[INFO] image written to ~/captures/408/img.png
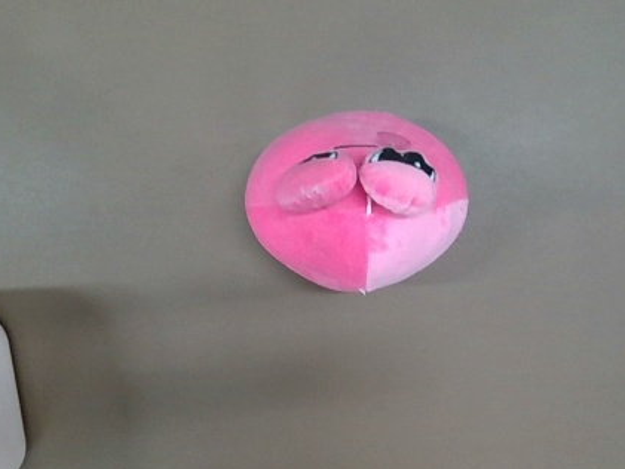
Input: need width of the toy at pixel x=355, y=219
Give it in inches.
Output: Approximately 7.2 inches.
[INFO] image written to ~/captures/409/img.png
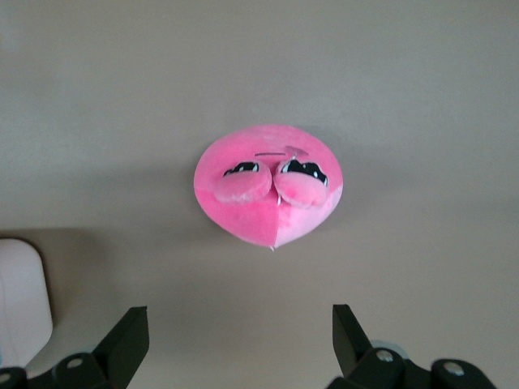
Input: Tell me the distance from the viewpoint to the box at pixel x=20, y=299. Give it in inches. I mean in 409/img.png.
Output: Roughly 17.4 inches from the viewpoint.
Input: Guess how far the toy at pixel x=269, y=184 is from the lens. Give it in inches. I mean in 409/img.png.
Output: Depth: 11.8 inches.
